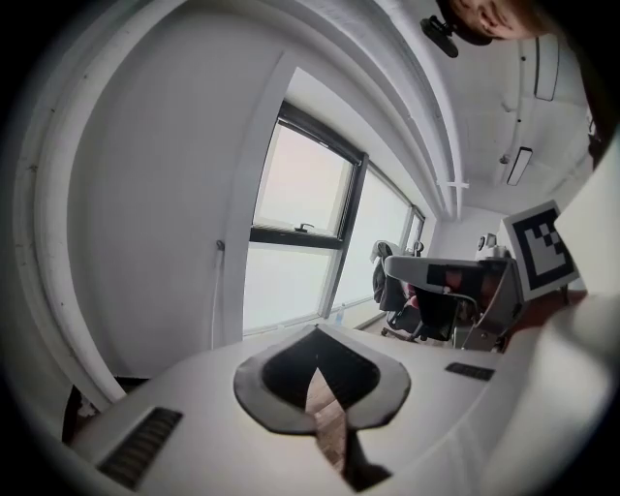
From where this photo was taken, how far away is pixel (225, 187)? 474 mm
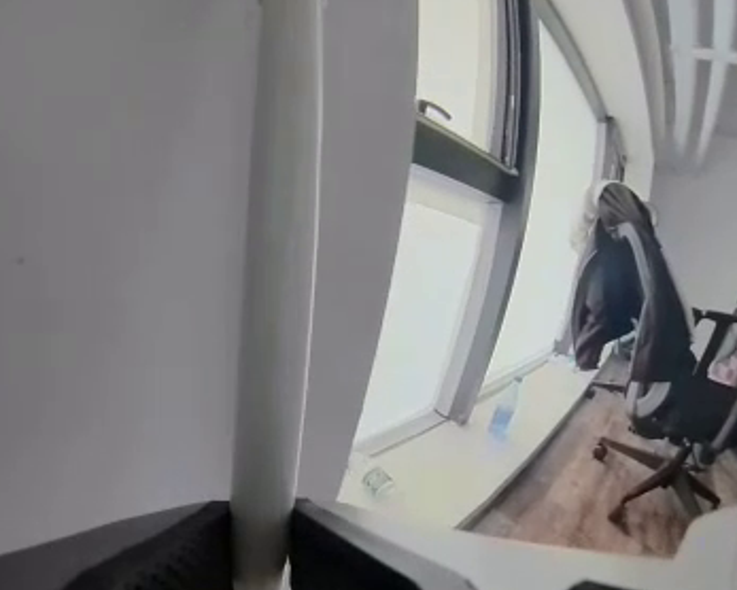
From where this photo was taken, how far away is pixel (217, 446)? 159 mm
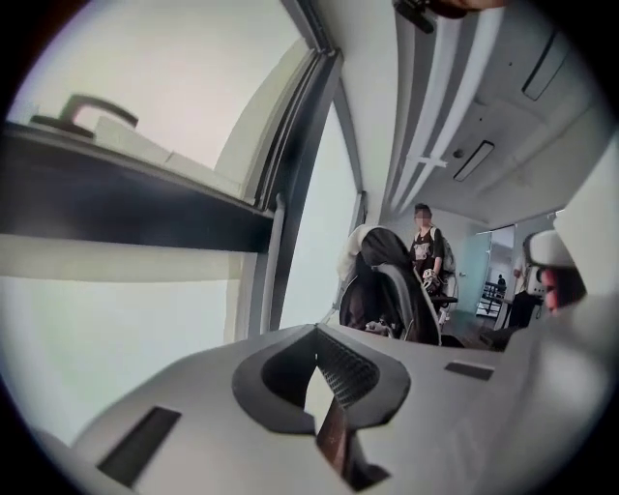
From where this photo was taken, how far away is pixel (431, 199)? 2793 mm
